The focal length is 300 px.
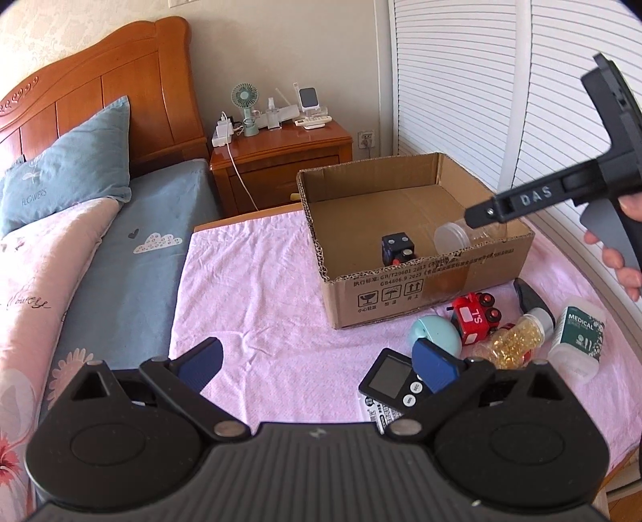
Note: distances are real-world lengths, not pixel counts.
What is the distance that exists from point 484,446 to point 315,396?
9.12 inches

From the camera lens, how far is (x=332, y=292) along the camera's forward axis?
0.875ft

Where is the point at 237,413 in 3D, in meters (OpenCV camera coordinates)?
(-0.076, 0.136, 0.254)

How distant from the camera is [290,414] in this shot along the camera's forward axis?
0.251 meters

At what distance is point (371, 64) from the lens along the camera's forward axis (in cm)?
108.6

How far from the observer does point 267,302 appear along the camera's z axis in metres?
0.353

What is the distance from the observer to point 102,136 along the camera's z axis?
73.4 cm

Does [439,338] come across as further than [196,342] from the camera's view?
No

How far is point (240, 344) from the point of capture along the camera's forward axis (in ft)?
1.024

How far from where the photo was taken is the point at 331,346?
298 millimetres

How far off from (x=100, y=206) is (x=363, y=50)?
46.53 inches

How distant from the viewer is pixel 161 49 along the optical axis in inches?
29.58

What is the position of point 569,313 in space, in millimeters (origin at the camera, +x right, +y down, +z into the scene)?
(270, 47, 234)

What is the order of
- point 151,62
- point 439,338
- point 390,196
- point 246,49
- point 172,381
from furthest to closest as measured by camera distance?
point 246,49 → point 151,62 → point 390,196 → point 439,338 → point 172,381

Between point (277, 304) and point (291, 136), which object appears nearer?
point (277, 304)

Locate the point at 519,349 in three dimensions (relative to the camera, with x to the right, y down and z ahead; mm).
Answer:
(185, 73, 223)

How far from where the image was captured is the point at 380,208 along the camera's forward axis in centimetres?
44.9

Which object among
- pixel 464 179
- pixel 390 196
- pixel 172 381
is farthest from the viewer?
pixel 390 196

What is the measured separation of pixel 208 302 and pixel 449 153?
93.9 cm

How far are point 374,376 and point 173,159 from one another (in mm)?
1056

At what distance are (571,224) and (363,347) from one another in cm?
55.4

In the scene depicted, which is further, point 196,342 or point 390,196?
point 390,196

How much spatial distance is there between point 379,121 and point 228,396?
4.467ft
